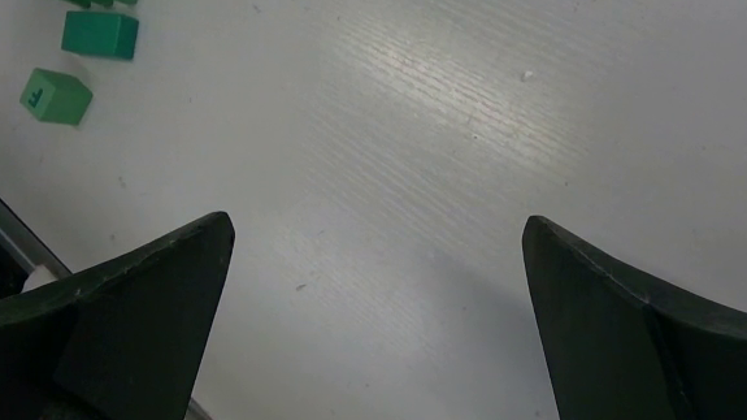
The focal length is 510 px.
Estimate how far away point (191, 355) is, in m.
0.122
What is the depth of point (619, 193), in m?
0.241
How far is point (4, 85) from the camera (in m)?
0.423
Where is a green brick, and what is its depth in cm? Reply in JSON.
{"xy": [55, 96], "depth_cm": 35.8}
